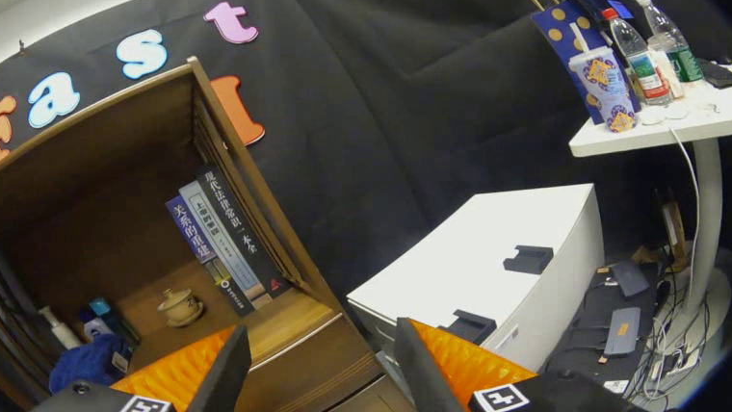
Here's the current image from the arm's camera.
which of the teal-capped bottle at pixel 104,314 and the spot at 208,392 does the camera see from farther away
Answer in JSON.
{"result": "teal-capped bottle at pixel 104,314"}

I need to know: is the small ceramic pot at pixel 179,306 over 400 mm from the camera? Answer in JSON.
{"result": true}

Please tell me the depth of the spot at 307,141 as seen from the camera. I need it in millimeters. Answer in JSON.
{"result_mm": 1448}

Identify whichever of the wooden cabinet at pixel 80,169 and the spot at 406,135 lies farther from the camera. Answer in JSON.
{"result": "spot at 406,135"}

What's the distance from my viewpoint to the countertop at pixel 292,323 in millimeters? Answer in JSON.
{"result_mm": 418}

